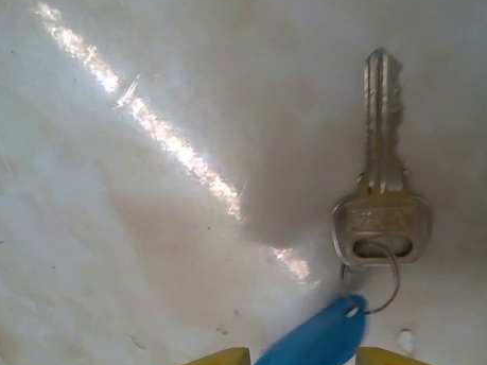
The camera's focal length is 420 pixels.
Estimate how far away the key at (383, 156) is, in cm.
10.5
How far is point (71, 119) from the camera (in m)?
0.104
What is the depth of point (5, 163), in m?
0.111
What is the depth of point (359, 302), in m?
0.118
